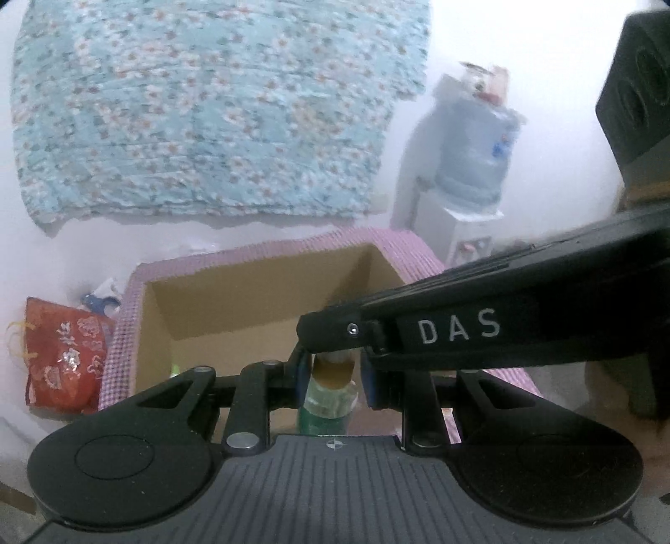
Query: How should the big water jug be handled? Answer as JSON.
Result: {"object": "water jug", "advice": "Keep it upright and support it firmly, as it may be heavy and could spill."}
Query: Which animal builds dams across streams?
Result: Beavers build dams across streams.
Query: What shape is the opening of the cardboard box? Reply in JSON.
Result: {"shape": "rectangular"}
Query: Quick one: the spot at pixel (x=367, y=51) or the cardboard box at pixel (x=251, y=306), which is farther out from the camera?
Result: The spot at pixel (x=367, y=51), it's more distant.
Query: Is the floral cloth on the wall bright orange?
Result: No, the floral cloth on the wall is light blue.
